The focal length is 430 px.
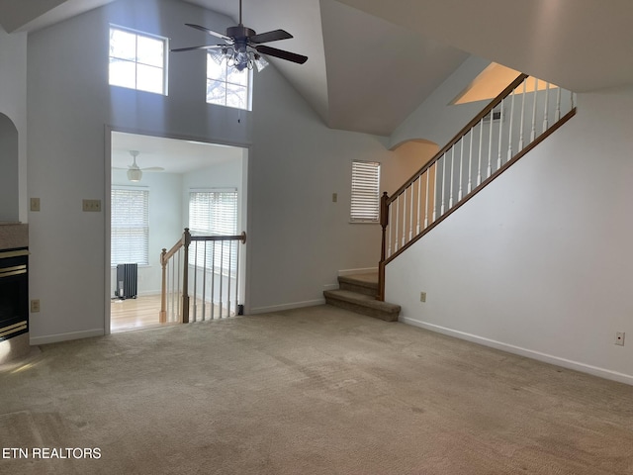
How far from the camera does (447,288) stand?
4.71 metres

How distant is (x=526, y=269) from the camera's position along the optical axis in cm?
402

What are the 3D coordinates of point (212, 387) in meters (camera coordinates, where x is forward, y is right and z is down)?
(3.13, -0.76, 1.09)

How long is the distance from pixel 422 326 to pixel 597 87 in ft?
9.46

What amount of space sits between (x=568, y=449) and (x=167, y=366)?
9.46 ft

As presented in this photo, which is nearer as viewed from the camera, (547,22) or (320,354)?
(547,22)

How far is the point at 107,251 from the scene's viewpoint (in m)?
4.32

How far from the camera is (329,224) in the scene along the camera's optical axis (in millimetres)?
6055

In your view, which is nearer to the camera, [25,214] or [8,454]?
[8,454]

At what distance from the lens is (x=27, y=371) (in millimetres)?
3352

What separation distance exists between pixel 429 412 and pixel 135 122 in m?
3.79

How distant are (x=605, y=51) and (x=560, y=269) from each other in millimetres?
1829

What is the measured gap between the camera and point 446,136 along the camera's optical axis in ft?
19.1

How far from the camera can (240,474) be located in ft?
6.88

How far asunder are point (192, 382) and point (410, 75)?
441 cm

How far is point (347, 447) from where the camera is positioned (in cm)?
236

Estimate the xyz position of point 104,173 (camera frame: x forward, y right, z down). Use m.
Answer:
(4.25, -2.10, -0.63)

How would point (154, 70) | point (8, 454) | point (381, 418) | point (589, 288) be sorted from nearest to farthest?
1. point (8, 454)
2. point (381, 418)
3. point (589, 288)
4. point (154, 70)

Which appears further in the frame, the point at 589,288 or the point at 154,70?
the point at 154,70

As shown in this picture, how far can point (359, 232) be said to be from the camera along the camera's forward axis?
21.0ft

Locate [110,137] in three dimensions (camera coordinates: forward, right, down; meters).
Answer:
(4.29, -2.06, -1.00)

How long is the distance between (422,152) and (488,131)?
6.50 ft

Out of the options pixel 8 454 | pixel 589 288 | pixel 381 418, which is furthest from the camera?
pixel 589 288
